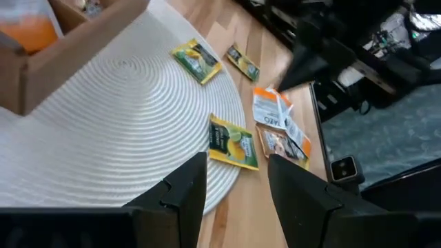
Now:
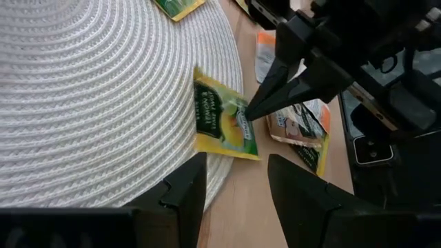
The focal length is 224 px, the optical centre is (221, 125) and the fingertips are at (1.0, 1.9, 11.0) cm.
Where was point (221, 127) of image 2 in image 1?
[227, 147]
